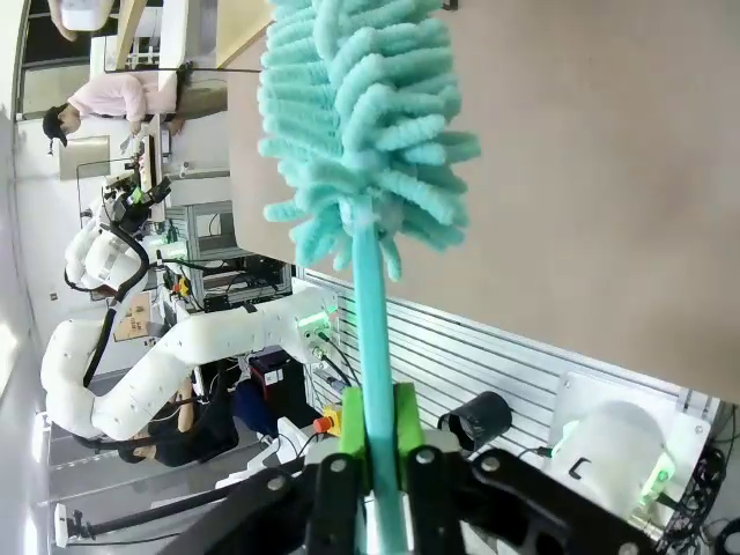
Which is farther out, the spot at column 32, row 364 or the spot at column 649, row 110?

spot at column 32, row 364

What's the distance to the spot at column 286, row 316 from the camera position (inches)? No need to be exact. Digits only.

40

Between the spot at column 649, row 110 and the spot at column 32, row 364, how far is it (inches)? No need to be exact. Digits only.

232

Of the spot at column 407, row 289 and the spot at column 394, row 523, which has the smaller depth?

spot at column 394, row 523

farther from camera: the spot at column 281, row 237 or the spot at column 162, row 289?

spot at column 162, row 289

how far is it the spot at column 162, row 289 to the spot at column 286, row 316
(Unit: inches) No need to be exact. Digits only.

93

